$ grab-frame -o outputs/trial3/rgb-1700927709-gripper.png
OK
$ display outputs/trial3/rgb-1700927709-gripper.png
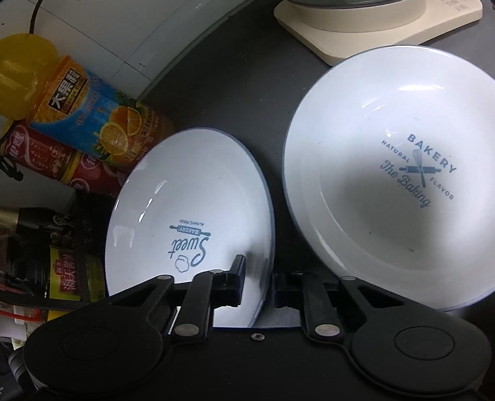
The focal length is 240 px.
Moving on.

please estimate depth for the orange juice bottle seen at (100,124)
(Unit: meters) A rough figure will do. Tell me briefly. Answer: I'd estimate 0.18m.
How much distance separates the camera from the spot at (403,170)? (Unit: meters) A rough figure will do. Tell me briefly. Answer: Looks like 0.13m.
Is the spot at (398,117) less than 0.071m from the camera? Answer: No
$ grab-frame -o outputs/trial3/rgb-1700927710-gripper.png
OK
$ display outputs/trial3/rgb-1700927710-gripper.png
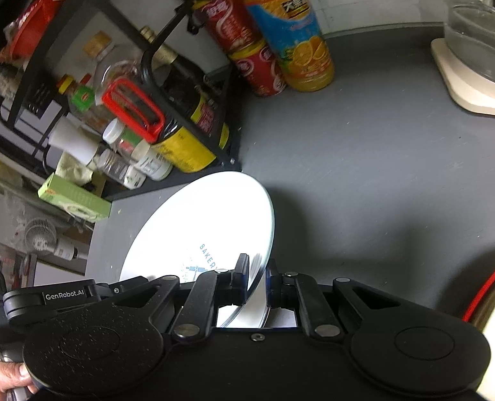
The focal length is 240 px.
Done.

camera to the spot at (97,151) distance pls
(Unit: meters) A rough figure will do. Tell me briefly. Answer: 0.38m or so.
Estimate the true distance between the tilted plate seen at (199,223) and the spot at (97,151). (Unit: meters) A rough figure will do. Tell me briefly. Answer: It's about 0.32m.
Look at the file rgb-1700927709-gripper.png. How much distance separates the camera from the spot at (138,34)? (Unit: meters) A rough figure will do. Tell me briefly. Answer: Looks like 0.20m.
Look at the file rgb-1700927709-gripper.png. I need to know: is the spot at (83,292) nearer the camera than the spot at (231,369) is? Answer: No
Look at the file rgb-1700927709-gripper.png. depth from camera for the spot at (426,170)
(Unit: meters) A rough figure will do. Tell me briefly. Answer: Looks like 0.12m.
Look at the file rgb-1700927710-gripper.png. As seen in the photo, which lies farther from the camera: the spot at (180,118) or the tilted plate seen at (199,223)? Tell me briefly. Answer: The spot at (180,118) sits farther back.
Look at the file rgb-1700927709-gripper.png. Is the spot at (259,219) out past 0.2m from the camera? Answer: No
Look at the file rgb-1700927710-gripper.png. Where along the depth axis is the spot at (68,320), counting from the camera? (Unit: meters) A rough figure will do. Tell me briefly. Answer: Estimated at 0.05m.
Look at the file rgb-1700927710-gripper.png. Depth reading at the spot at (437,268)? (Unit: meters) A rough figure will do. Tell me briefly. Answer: That's 0.17m.
